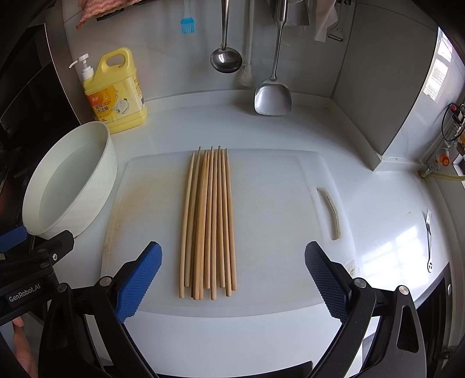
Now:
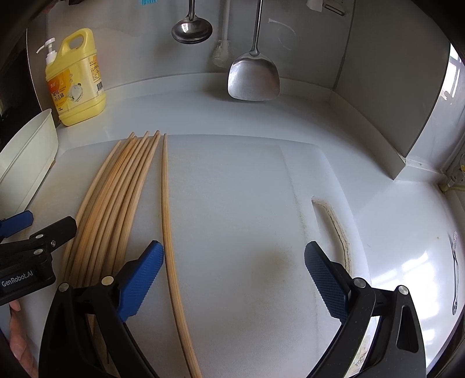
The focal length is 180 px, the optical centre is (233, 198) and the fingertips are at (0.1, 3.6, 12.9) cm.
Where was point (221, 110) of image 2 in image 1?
[249, 123]
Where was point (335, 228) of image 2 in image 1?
[331, 206]
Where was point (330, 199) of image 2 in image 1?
[328, 189]
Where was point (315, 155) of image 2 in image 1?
[318, 160]
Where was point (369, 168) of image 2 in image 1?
[354, 164]
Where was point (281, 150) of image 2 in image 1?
[297, 158]
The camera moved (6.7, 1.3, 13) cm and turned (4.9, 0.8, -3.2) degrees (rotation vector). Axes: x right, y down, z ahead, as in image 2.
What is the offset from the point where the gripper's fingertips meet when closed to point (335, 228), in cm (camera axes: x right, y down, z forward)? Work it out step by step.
Match in image 1: (331, 206)
Lens distortion: too large to triangulate
Depth by eye ≈ 14.0 cm
Right of the camera ≈ 9.1 cm
Down from the camera ≈ 2.8 cm
From the fingertips = (right, down, depth) − fingertips = (9.1, 2.8, 14.0) − (0.1, 3.6, 12.9) = (9.0, -0.8, 1.1) cm
Would the fingertips close on that exact spot? no
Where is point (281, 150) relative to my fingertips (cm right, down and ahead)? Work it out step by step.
Match in image 1: (297, 158)
Lens distortion: too large to triangulate
Depth by eye ≈ 19.4 cm
Right of the camera ≈ 5.4 cm
Down from the camera ≈ -5.4 cm
From the fingertips = (right, down, depth) − fingertips = (5.4, -5.4, 19.4) − (0.1, 3.6, 12.9) = (5.3, -9.0, 6.5) cm
Would the fingertips close on that exact spot? no
